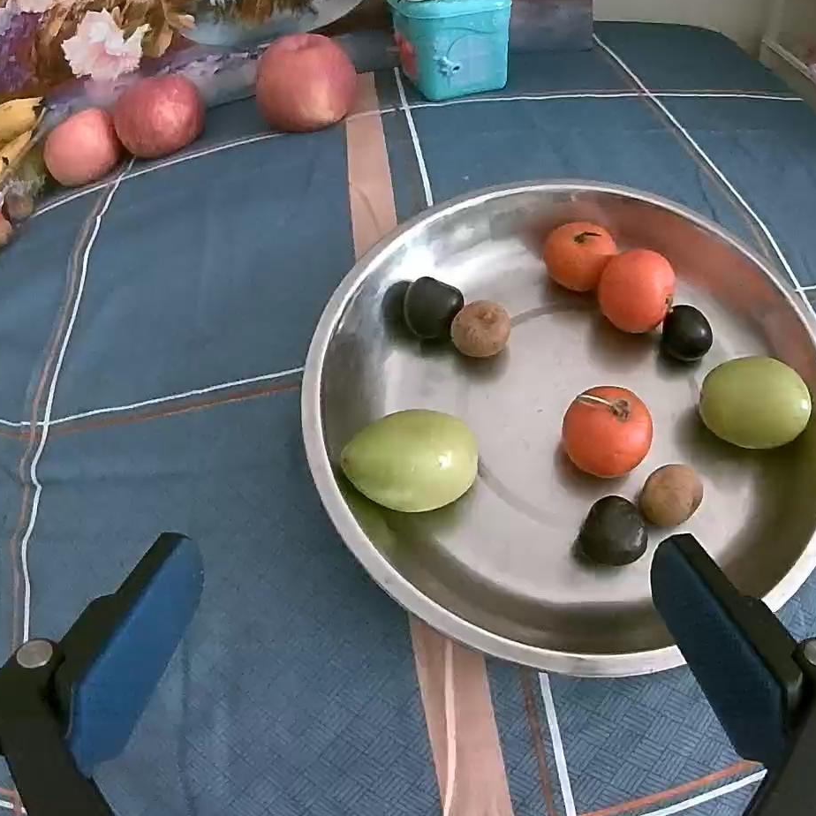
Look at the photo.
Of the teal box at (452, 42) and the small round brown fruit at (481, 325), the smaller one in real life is the small round brown fruit.
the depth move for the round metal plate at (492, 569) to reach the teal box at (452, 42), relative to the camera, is farther
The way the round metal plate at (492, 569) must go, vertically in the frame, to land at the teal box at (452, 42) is up.
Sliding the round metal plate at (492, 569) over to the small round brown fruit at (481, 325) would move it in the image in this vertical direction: up.
